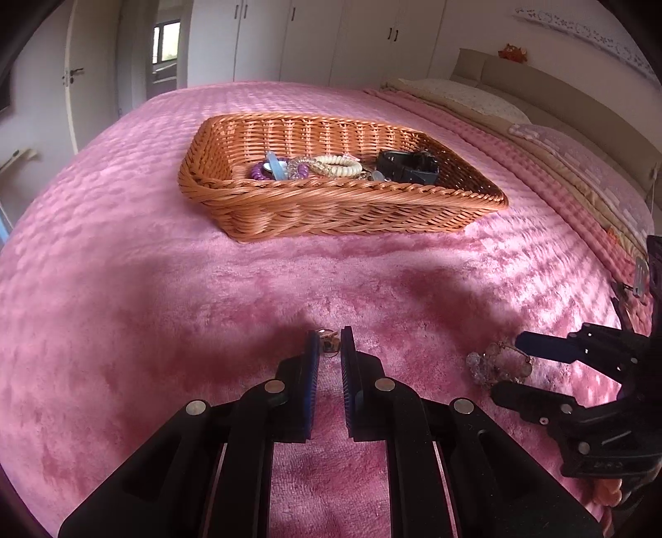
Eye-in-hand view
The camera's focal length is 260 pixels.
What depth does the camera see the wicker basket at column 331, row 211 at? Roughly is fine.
Estimated at 17 cm.
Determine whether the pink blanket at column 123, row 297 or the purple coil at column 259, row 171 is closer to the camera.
Going with the pink blanket.
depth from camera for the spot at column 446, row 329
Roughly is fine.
Its depth is about 16 cm.
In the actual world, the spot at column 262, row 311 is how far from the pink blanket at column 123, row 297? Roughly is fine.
They're about 10 cm apart.
